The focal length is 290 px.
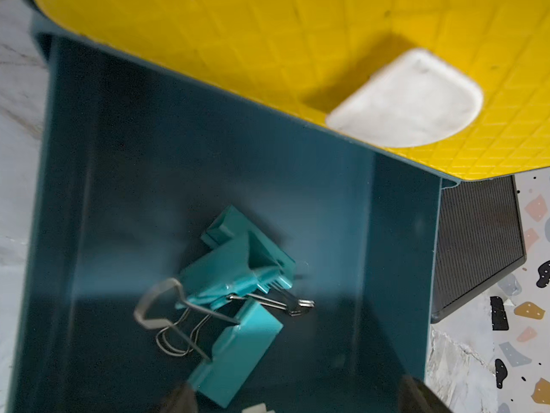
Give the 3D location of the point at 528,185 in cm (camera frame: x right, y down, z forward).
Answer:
(39.0, -3.0, 41.5)

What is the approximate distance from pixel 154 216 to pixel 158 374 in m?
0.078

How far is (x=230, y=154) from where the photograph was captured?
169 mm

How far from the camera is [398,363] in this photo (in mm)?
160

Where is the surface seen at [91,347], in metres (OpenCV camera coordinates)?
(-0.088, 0.064, 0.141)

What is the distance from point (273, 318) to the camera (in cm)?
16.6

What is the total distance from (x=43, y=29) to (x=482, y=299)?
509 millimetres

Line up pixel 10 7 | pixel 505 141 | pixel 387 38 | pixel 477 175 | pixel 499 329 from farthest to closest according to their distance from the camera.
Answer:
pixel 499 329
pixel 10 7
pixel 477 175
pixel 505 141
pixel 387 38

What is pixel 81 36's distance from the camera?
7.7 centimetres

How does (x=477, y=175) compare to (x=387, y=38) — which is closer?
(x=387, y=38)

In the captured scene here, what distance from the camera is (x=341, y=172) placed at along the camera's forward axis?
7.76 inches

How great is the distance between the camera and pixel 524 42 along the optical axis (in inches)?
2.34

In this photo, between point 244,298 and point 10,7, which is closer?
point 244,298

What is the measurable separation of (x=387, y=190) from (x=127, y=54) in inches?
6.29

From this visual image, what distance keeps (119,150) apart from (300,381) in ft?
0.534

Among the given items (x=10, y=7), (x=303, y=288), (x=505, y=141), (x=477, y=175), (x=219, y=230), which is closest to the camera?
(x=505, y=141)

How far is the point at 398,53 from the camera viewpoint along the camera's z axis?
66mm

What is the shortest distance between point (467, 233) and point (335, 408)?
23.3 cm

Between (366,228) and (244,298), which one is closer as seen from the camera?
(244,298)

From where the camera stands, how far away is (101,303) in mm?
143

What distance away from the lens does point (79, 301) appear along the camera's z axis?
0.460ft

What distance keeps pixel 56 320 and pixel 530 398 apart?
625 millimetres

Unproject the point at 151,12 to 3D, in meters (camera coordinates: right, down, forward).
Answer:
(-0.026, -0.038, 0.066)
